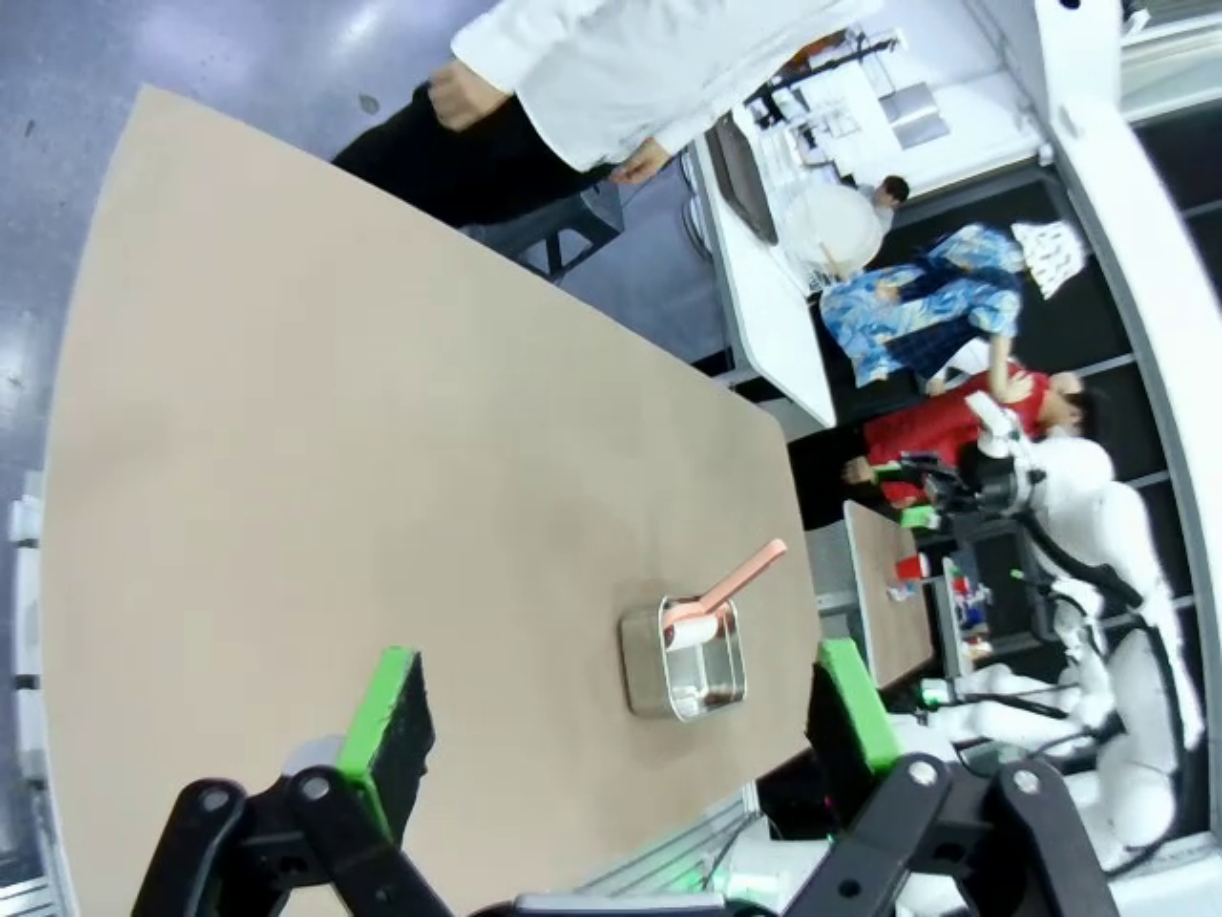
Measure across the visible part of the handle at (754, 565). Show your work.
Real size: about 10.4 cm
Edges: (703, 607), (782, 543)
Size in the image = sqrt((782 - 703)^2 + (607 - 543)^2) = 102 px
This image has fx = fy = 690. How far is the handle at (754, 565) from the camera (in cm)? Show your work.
Depth = focal length * real size / size in the image = 690 * 10.4 / 102 = 70.4 cm
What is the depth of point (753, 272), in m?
1.502
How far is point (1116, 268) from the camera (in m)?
3.636
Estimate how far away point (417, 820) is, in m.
0.418
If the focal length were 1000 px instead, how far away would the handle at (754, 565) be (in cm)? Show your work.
Depth = focal length * real size / size in the image = 1000 * 10.4 / 102 = 102.0 cm
